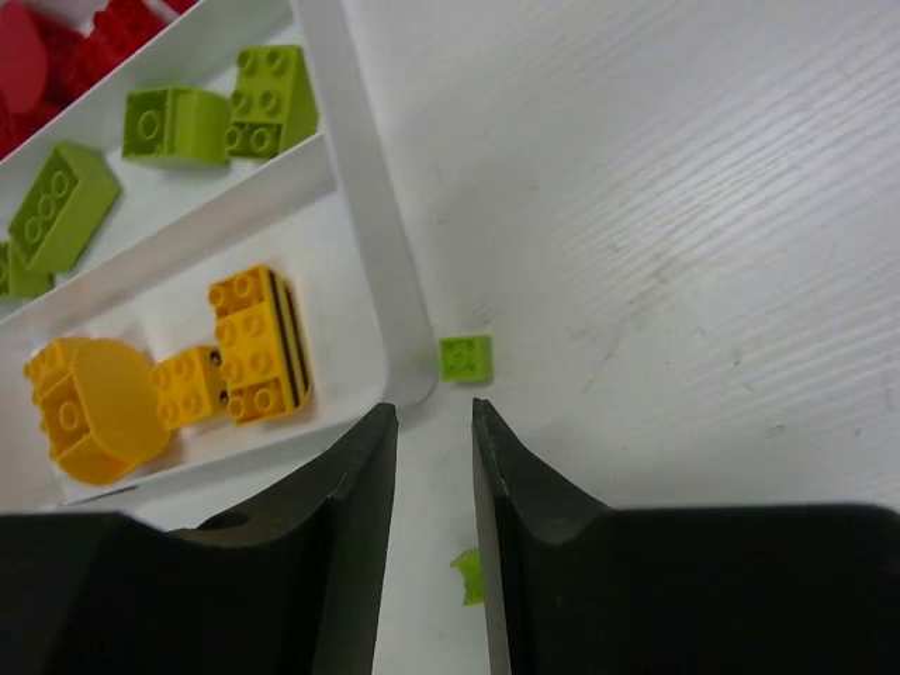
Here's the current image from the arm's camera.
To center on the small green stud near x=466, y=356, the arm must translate right.
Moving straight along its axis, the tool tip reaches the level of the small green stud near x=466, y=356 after 4.2 cm.
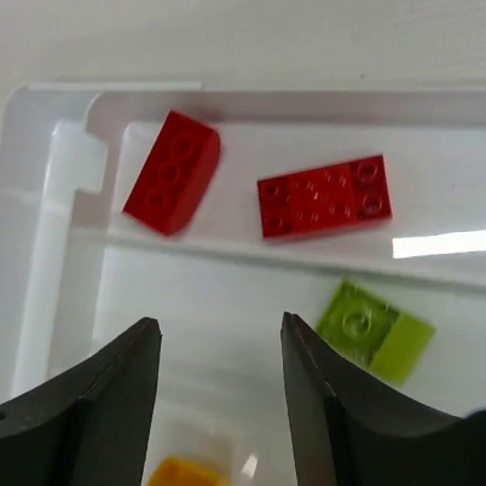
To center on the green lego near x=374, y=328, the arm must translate right.
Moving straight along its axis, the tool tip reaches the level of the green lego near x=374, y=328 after 3.6 cm.
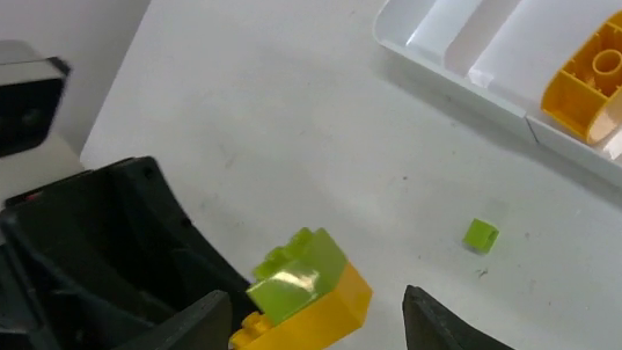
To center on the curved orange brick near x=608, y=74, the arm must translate right.
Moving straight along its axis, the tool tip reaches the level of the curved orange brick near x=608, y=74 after 12.2 cm.
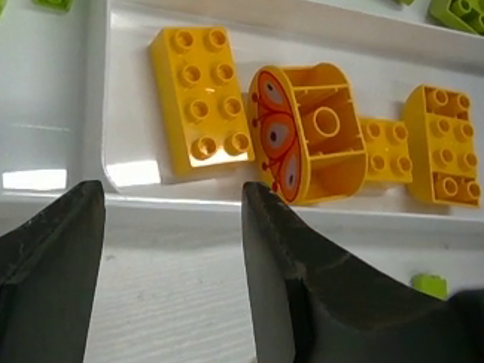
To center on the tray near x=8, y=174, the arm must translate left.
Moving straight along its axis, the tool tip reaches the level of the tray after 5.2 cm.
